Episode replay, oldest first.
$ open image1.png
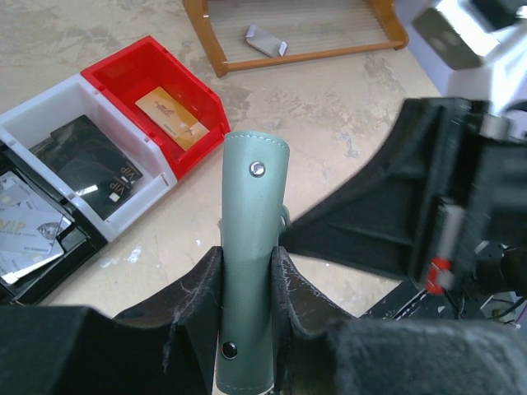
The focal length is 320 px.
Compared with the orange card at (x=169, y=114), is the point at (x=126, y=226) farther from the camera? No.
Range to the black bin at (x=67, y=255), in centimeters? 36.7
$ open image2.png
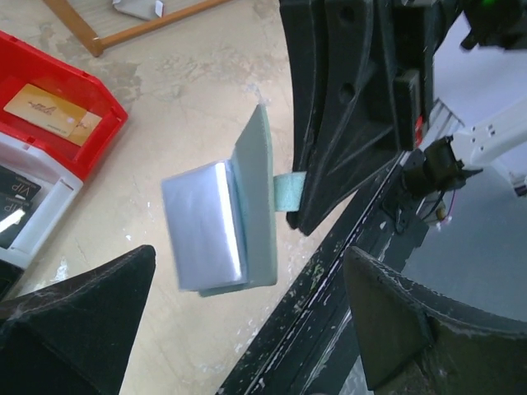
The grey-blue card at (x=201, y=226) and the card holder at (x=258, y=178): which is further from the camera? grey-blue card
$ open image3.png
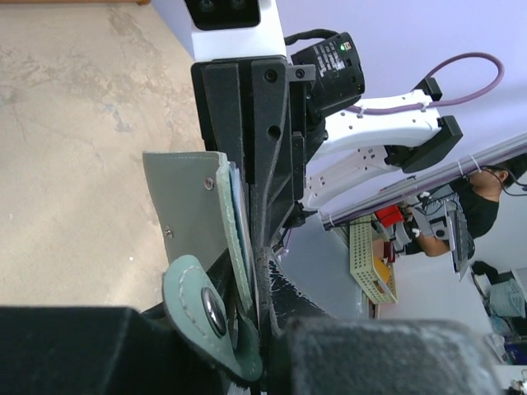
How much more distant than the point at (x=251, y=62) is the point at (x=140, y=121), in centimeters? 39.2
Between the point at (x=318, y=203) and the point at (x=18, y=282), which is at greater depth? point at (x=318, y=203)
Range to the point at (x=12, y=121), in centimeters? 40.2
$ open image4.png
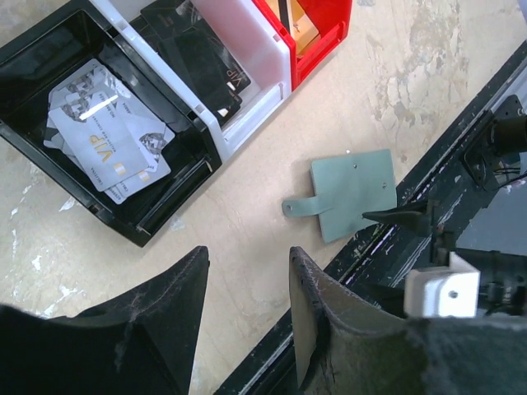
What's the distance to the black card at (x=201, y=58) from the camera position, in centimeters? 34.6
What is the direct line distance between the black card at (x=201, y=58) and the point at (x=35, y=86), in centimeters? 16.0
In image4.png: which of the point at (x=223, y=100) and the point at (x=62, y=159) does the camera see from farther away point at (x=223, y=100)
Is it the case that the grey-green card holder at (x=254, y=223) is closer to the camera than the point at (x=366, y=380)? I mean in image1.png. No.
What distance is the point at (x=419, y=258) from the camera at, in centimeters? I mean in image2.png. 60.8
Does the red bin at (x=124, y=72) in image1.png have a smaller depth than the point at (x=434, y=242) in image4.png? No.
